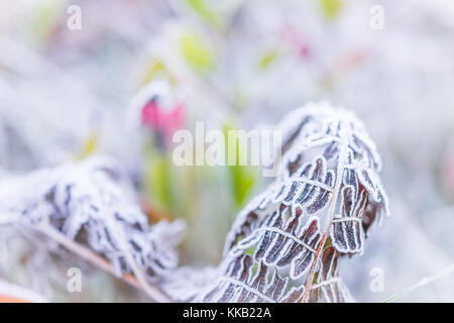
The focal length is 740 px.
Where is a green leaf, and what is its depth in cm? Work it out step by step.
Pixel: (239, 172)
Edges: (228, 125), (243, 203)
Size in the image = √((243 − 228)² + (203 − 125)²) = 79 px
Real size ≈ 4.5 cm
Distance from the camera = focal length × real size / size in the image = 740 × 4.5 / 79 = 42.2 cm
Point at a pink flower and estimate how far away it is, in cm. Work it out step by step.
Pixel: (162, 117)
Edges: (141, 113), (182, 121)
Size in the image = √((182 − 141)² + (121 − 113)²) = 42 px
Real size ≈ 2.4 cm
Distance from the camera = focal length × real size / size in the image = 740 × 2.4 / 42 = 42.3 cm
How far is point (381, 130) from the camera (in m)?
0.45
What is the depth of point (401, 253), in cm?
43.9
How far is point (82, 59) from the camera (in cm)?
47.4
